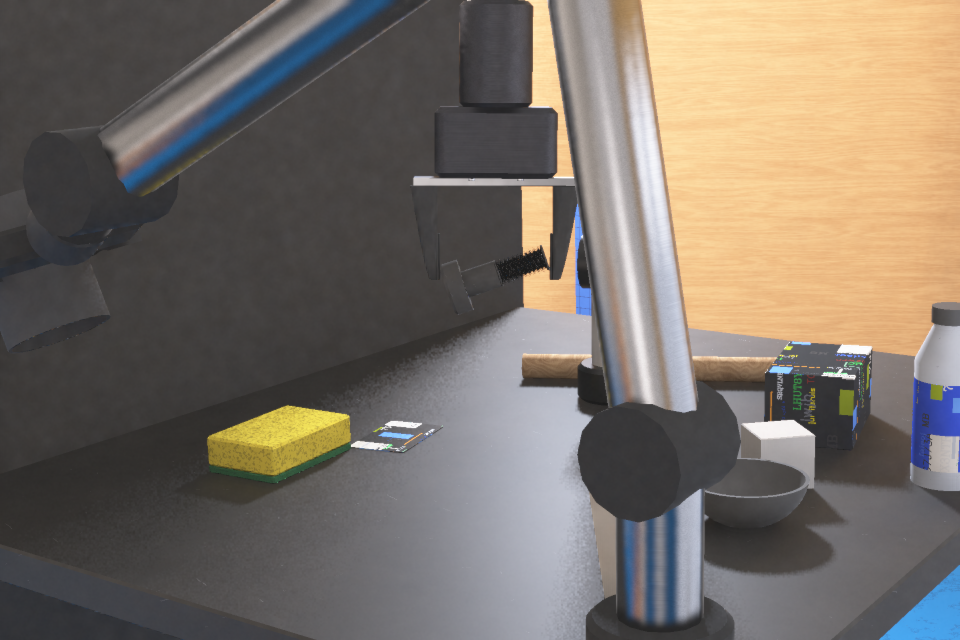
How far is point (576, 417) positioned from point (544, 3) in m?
2.529

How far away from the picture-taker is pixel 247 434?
1.298 meters

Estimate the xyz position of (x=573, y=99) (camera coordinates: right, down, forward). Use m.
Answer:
(0.051, -0.121, 0.844)

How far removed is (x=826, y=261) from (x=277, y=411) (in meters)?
2.718

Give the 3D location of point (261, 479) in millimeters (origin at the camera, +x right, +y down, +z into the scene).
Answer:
(-180, 132, 1272)

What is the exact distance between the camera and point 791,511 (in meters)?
1.133

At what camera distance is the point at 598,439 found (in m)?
0.862

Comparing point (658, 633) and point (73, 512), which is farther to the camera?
point (73, 512)

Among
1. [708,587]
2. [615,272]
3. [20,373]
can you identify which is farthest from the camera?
[20,373]

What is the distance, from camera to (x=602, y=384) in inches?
57.78

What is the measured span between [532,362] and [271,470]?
0.385 metres

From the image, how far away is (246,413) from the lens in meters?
1.478

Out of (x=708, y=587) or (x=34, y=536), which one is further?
(x=34, y=536)

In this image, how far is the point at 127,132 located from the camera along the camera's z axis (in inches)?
37.30

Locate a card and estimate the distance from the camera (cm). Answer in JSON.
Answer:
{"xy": [396, 436], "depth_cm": 138.9}

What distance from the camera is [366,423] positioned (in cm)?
143.5

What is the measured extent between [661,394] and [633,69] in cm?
17.9

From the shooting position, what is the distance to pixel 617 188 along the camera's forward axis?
840 millimetres

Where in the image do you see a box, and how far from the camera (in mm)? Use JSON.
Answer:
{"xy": [821, 391], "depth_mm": 1317}
